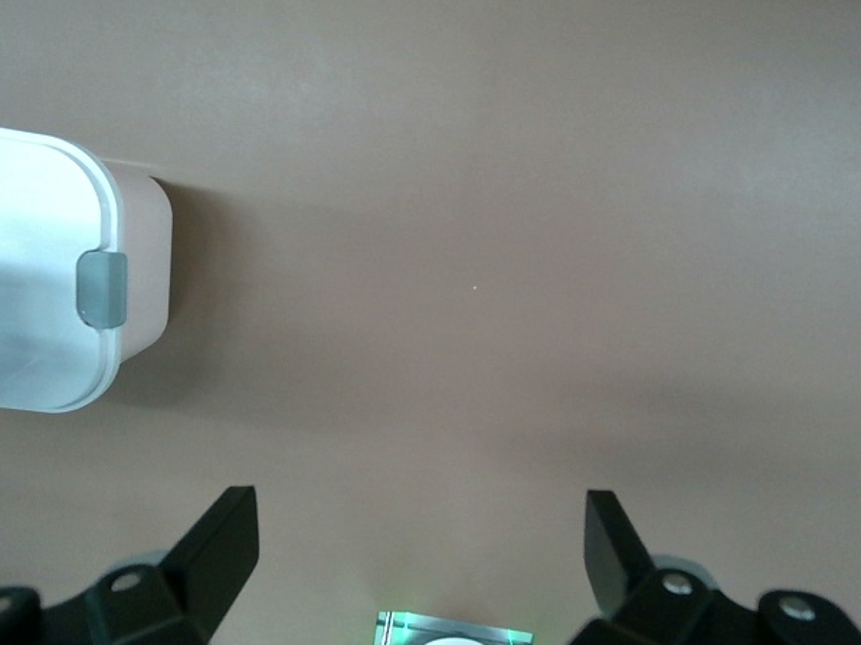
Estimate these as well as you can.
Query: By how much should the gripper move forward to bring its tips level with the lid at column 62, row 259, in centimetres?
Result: 30.4 cm.
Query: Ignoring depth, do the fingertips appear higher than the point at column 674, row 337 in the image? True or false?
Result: False.
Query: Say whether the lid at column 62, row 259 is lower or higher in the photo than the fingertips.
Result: Higher.
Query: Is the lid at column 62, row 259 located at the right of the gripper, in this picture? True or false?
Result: False.
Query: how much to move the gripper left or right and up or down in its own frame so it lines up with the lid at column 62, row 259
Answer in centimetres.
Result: 31.8 cm left / 6.0 cm up.
